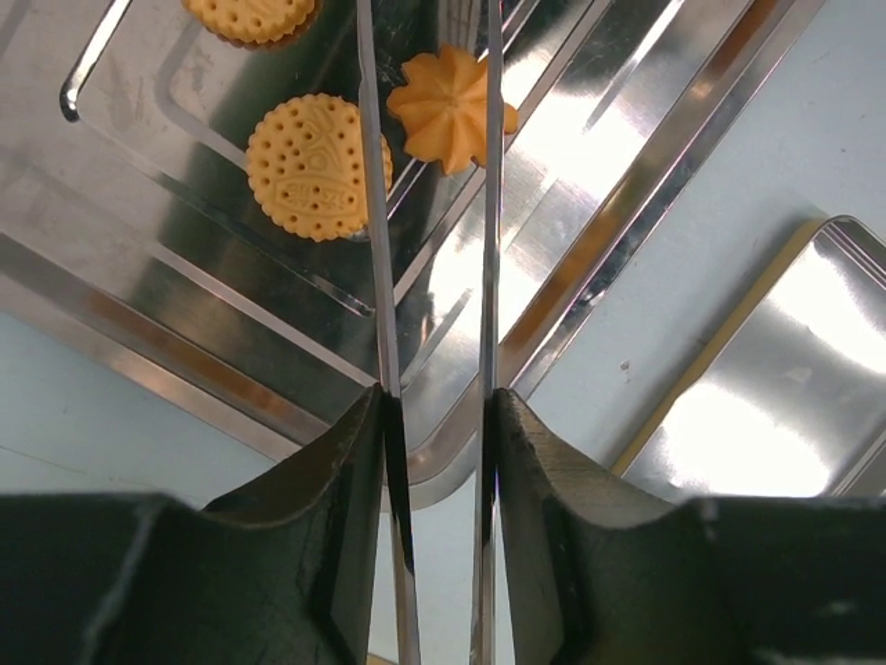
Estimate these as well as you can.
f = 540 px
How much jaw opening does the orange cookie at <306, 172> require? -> 3.8 cm.
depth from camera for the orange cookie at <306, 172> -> 18.2 cm.
